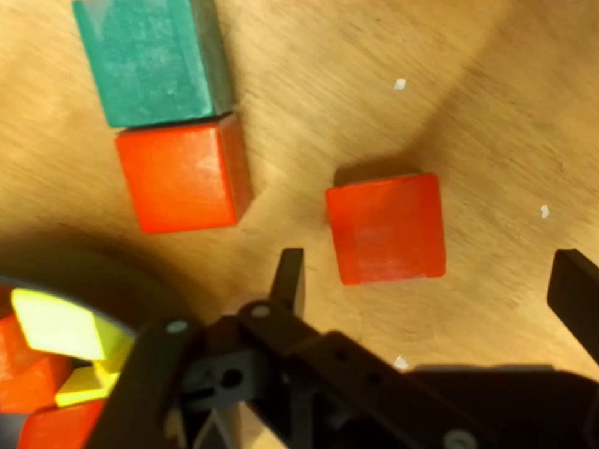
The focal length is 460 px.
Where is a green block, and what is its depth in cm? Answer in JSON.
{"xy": [149, 59], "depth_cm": 14.6}
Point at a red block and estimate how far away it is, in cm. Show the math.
Pixel: (389, 231)
Edge pixels: (331, 234), (443, 224)
Size in pixels = sqrt((443 - 331)**2 + (234 - 224)**2) = 112 px
True size ~ 4.0 cm
Distance from the camera = focal length * true size / size in pixels = 460 * 4.0 / 112 = 16.4 cm
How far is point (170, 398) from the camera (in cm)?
8.4
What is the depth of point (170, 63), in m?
0.147
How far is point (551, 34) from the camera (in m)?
0.170
